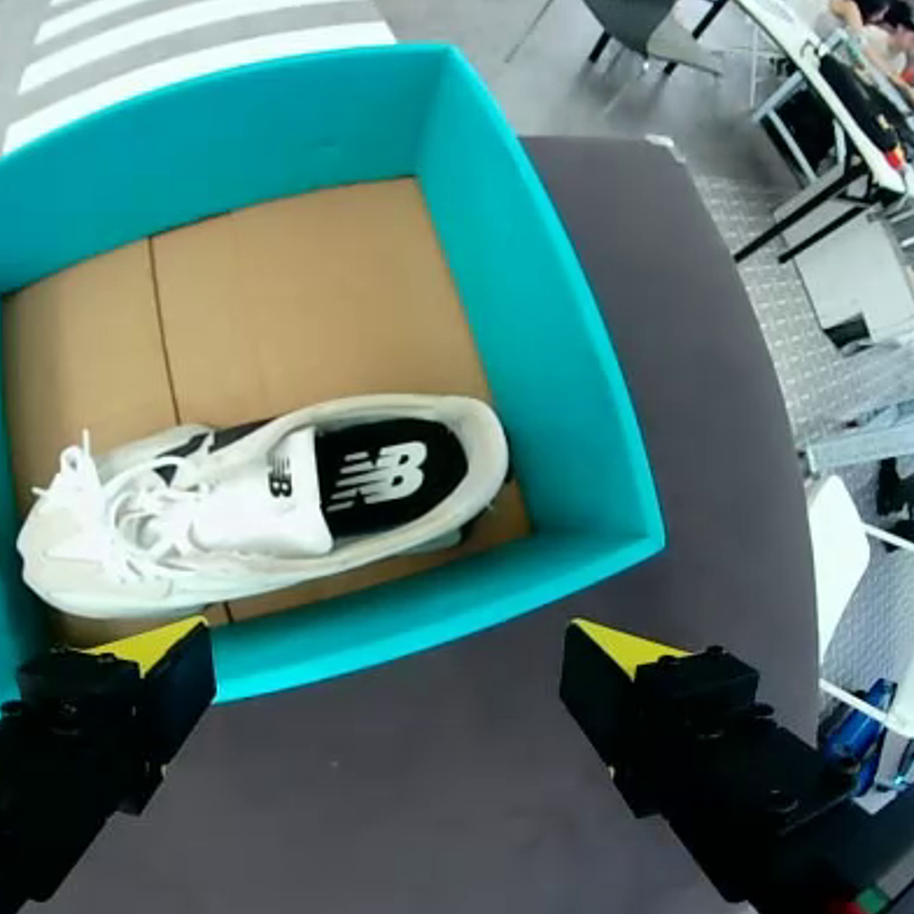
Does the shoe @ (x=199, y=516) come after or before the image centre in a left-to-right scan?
before
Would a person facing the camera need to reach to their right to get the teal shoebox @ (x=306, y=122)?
yes
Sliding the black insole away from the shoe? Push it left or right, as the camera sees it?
right
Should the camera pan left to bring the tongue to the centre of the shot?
yes
